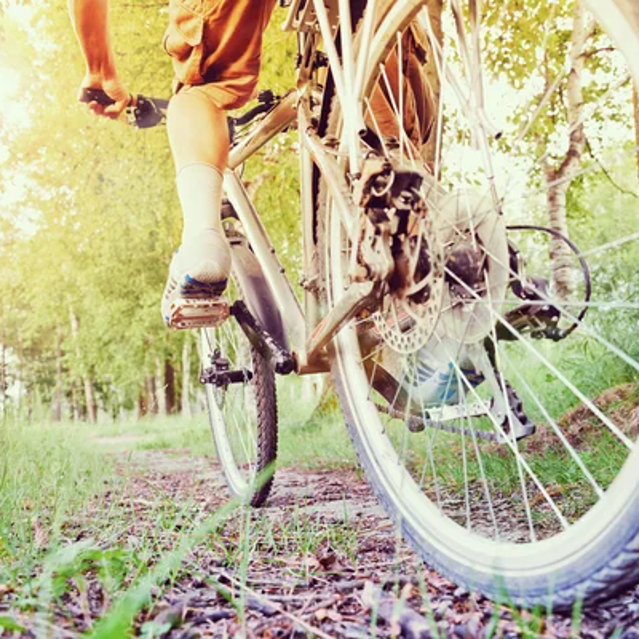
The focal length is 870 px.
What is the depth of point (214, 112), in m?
1.65
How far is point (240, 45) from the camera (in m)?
1.65
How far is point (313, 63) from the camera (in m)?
1.68
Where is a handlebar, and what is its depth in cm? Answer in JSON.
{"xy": [158, 107], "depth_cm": 193.4}
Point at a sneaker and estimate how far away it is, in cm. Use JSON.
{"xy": [198, 281], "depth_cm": 156.1}
